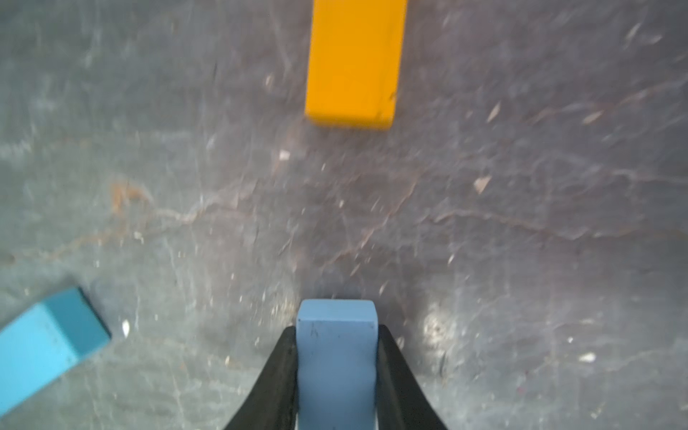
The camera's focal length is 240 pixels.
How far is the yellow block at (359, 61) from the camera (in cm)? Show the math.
Real size: about 2.9 cm
Opposite edges: (309, 57), (399, 65)
Apparent size = sqrt((399 - 309)^2 + (65 - 57)^2) = 90 px
Distance = focal length * real size / apparent size = 240 * 2.9 / 90 = 7.7 cm
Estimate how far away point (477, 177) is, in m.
0.090
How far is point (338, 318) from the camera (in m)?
0.084
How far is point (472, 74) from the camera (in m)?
0.087
